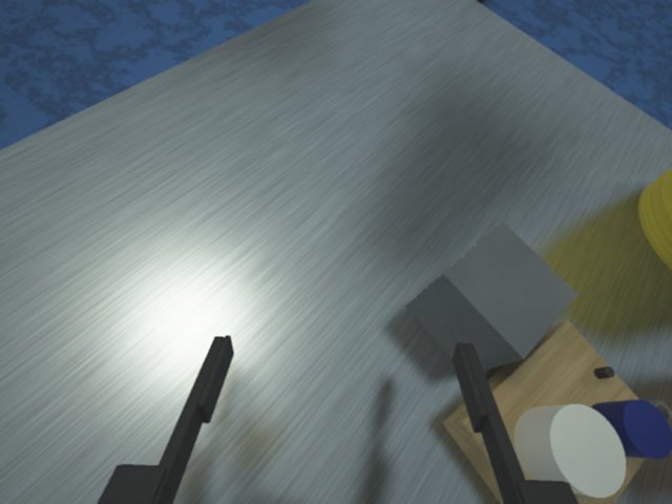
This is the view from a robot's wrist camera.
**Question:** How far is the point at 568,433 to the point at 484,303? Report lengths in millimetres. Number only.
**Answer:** 61

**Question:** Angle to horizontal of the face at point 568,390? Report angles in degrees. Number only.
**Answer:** 0

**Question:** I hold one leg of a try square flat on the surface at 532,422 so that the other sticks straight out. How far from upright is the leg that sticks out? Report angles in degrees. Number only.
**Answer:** 90

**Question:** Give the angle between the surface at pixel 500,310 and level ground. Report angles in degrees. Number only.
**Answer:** 0

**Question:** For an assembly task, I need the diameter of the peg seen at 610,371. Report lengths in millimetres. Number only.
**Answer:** 6

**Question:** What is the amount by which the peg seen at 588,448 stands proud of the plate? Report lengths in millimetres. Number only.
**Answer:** 24

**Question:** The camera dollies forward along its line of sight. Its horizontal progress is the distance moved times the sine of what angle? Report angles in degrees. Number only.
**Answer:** 28

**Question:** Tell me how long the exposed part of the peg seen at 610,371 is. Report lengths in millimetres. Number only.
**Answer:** 7

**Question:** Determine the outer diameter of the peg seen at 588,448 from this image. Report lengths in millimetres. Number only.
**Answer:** 34

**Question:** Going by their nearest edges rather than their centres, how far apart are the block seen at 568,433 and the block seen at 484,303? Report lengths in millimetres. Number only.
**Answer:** 9

